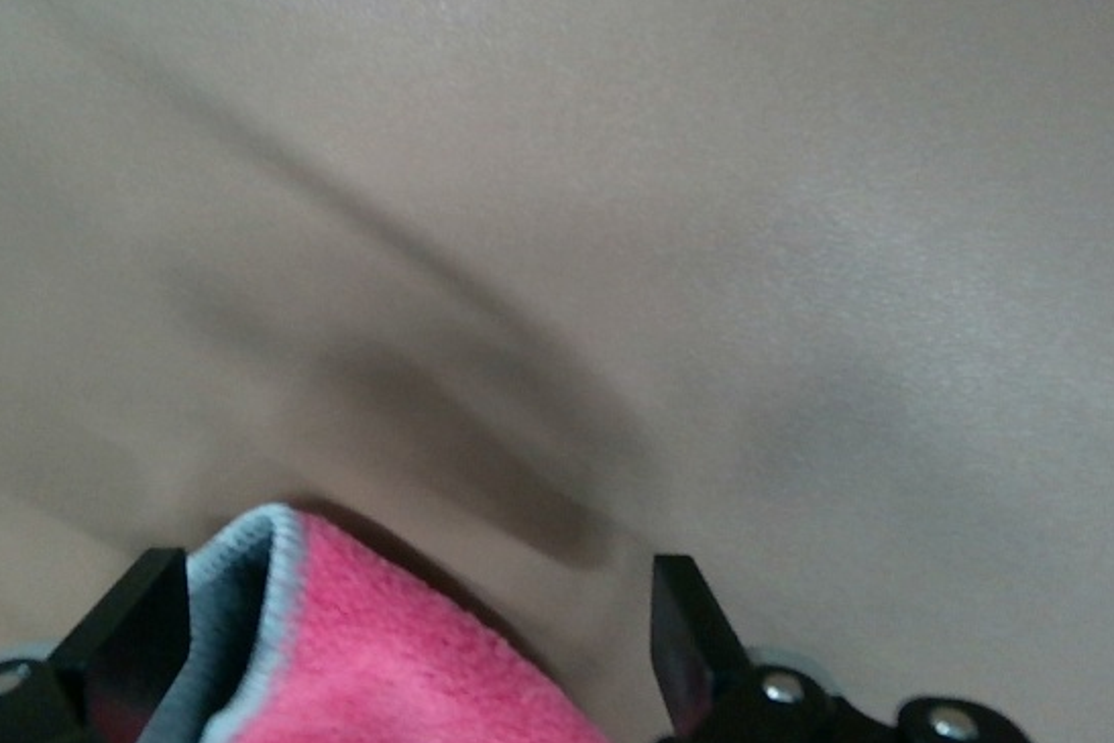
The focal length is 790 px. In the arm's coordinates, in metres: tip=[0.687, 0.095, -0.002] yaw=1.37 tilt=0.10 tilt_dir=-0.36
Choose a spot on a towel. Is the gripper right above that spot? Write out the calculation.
Towel: at (332, 660)
Going straight down, the gripper lands at: (427, 568)
Offset right in the picture ≈ -0.015 m
Offset up in the picture ≈ -0.003 m
Picture right, in the arm's axes = (cos(yaw), sin(yaw)) = (cos(1.37), sin(1.37)) = (0.199, 0.980)
Picture up, in the arm's axes = (-sin(yaw), cos(yaw)) = (-0.980, 0.199)
Move = offset right × picture right + offset up × picture up = -0.015 × (0.199, 0.980) + (-0.003) × (-0.980, 0.199) = (0.000, -0.015) m
Target = tip + move = (0.687, 0.095) + (0.000, -0.015) = (0.687, 0.080) m
Length of the move = √(0.000² + (-0.015)²) = 0.015 m
Lined up (within 0.02 m)? 0.015 < 0.02, so yes
